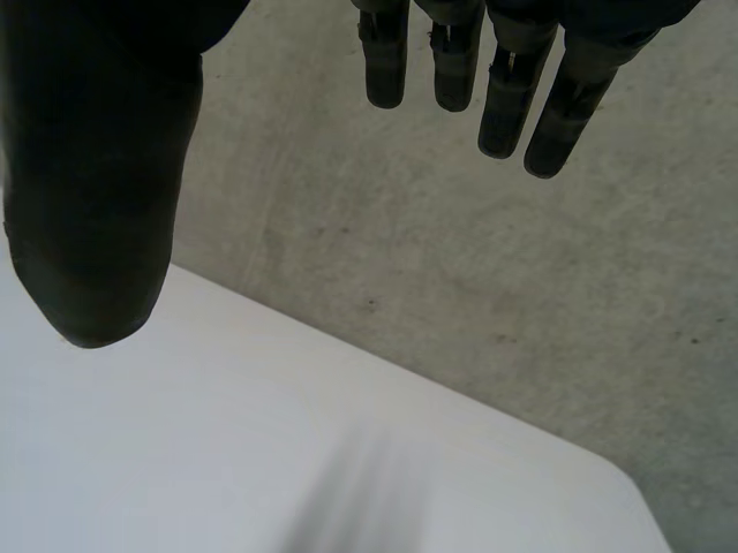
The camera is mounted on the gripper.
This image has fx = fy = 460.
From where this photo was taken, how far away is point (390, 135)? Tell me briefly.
Measured from the camera, point (390, 135) is 25.8 inches away.
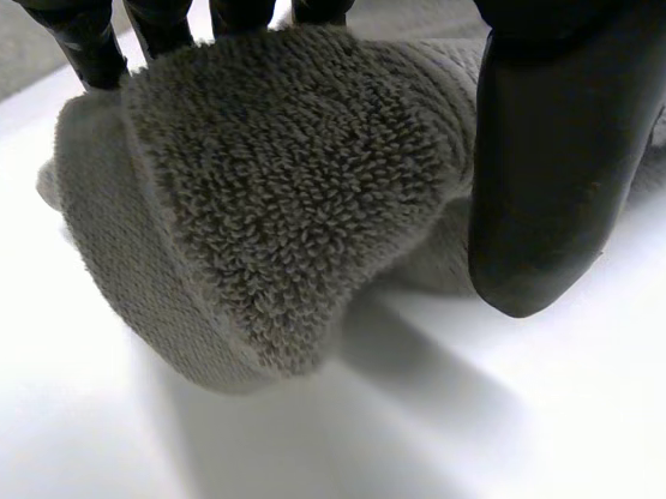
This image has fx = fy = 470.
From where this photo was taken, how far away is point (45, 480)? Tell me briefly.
Measured from the camera, point (45, 480) is 7.6 inches away.
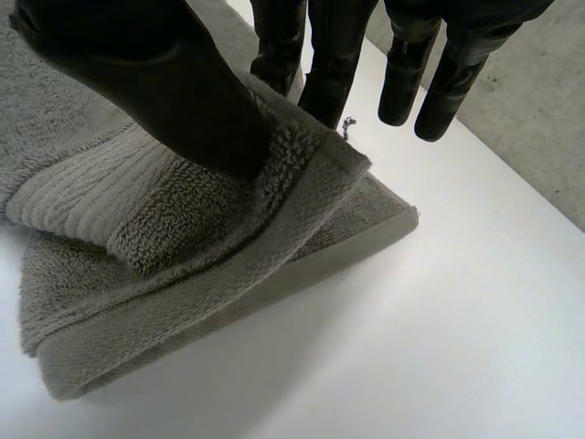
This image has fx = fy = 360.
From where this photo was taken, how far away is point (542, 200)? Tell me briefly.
Measured from the camera, point (542, 200) is 20.9 inches away.
